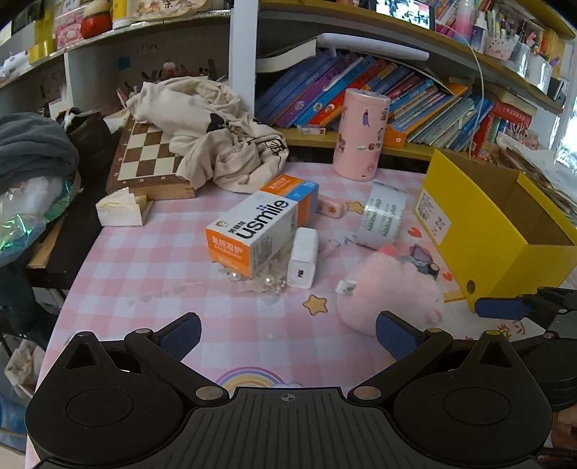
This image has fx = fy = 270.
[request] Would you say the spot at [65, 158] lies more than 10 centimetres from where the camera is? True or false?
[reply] True.
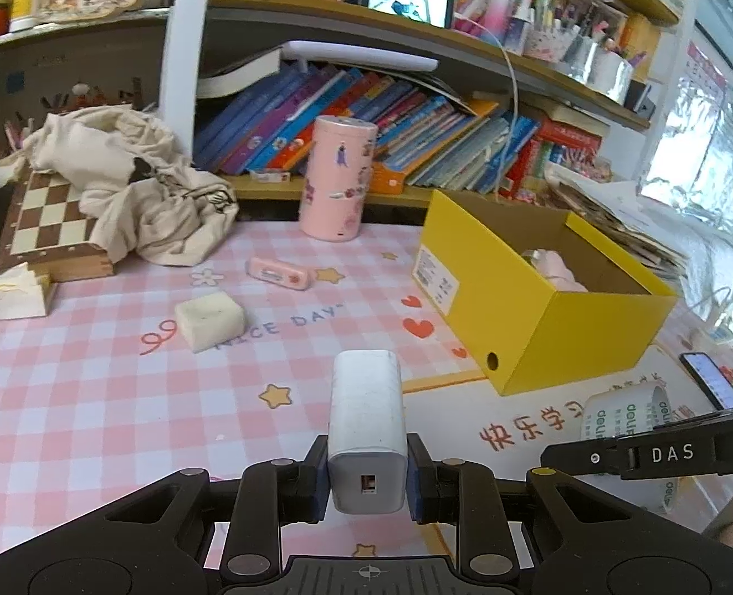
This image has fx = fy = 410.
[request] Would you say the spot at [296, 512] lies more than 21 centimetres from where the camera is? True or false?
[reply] False.
